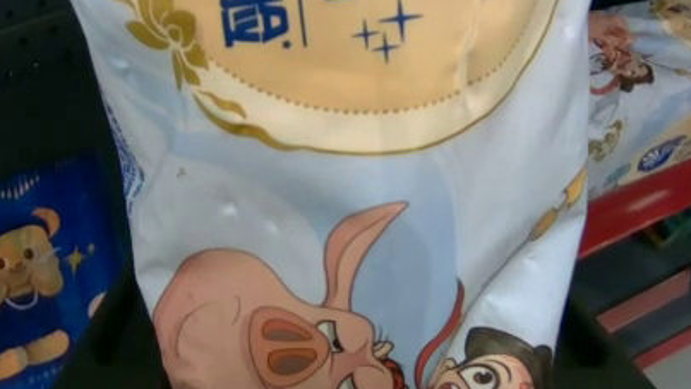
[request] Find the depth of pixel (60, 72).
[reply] I'd say 44.5 cm.
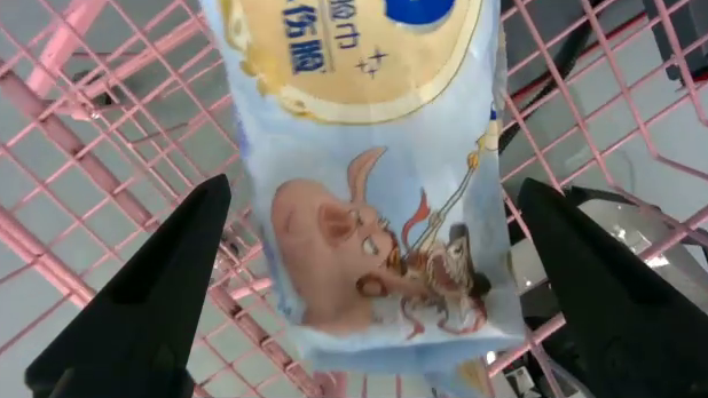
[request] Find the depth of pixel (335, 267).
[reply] I'd say 9.9 cm.
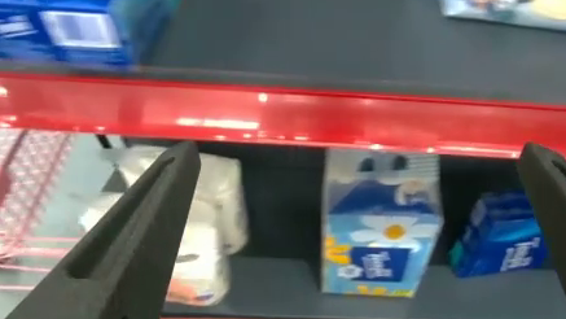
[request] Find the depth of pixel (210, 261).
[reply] I'd say 55.9 cm.
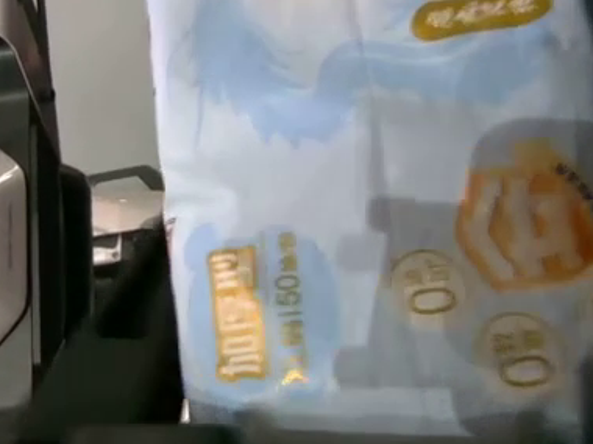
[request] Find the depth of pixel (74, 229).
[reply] I'd say 40.9 cm.
